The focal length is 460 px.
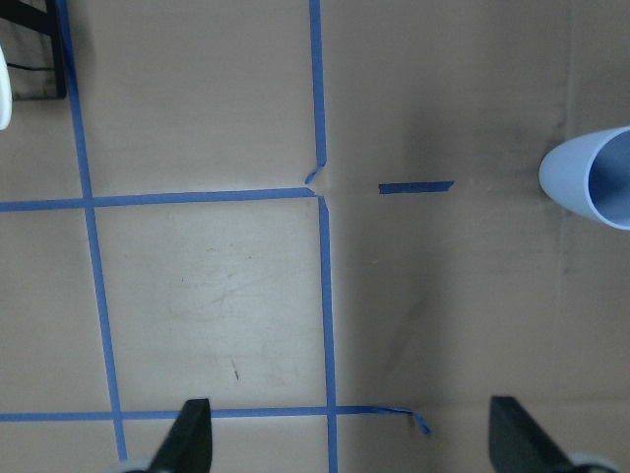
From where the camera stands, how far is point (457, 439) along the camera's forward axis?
1.651 ft

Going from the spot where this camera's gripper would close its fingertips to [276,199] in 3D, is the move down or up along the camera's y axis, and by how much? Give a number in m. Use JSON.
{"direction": "up", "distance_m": 0.095}

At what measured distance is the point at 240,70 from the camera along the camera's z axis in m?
0.439

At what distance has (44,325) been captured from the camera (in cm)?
49.3

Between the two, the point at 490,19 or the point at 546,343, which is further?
the point at 546,343

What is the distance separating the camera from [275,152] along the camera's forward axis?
45.2 cm

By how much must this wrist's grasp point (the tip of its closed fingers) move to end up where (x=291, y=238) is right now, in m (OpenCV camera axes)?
(-0.040, -0.055, 0.307)

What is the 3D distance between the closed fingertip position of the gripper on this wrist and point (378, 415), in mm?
372

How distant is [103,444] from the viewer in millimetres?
518

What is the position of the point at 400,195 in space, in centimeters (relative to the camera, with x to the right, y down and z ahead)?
(8.1, -4.0, 45.7)

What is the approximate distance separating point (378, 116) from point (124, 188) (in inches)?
10.45

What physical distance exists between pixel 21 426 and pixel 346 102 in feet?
1.672

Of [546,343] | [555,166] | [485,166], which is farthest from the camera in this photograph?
[546,343]

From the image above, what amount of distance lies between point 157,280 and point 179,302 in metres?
0.032

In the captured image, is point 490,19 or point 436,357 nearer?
point 490,19

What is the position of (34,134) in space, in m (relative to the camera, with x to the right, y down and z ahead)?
(-0.285, -0.102, 0.455)

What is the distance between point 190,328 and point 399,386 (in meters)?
0.234

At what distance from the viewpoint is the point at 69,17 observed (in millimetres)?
433

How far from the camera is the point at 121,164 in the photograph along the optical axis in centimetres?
45.9

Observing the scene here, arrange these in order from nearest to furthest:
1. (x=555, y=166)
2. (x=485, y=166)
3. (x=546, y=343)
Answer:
1. (x=555, y=166)
2. (x=485, y=166)
3. (x=546, y=343)

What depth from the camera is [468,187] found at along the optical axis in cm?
45.3

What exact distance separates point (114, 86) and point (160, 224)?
141mm

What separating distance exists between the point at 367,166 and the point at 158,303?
0.262 metres

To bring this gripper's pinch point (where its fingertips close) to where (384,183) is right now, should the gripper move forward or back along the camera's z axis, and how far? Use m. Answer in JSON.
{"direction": "forward", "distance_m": 0.295}

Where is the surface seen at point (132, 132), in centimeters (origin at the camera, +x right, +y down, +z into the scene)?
(-18.6, -10.3, 45.3)

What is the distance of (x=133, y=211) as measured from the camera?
46.7cm

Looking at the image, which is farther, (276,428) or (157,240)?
(276,428)
